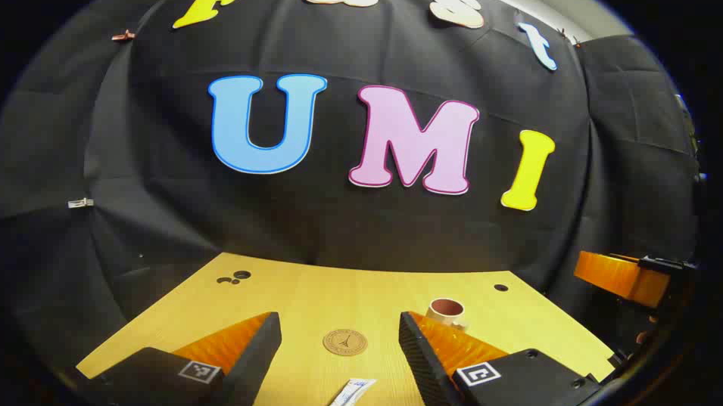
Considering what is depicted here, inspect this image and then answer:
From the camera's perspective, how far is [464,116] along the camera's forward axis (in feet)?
2.069

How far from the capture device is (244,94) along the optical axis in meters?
0.556

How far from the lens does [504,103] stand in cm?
62.0

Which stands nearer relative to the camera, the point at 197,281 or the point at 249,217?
the point at 197,281

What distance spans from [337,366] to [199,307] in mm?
355

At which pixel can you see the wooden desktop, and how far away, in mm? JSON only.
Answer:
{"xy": [313, 294], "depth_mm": 605}

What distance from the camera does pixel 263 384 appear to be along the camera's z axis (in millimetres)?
268

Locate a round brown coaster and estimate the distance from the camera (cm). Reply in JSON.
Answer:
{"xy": [344, 342], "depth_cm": 43.0}

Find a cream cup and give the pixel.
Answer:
[447, 311]

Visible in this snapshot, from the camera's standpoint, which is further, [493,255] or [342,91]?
[493,255]

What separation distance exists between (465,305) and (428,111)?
25.35 inches

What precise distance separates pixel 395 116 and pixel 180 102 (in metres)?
0.659

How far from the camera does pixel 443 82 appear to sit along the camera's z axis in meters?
0.603

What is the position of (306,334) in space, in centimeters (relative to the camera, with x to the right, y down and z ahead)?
(-11.3, 32.0, 43.7)

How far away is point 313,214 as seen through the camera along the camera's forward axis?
2.299 ft

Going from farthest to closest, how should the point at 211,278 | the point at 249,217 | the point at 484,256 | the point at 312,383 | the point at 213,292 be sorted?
the point at 484,256
the point at 249,217
the point at 211,278
the point at 213,292
the point at 312,383

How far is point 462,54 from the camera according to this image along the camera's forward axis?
568mm

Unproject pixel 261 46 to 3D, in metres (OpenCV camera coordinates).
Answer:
(-0.278, -0.525, 0.521)

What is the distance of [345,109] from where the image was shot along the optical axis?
61.3 centimetres

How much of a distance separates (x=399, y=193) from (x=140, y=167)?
0.851m
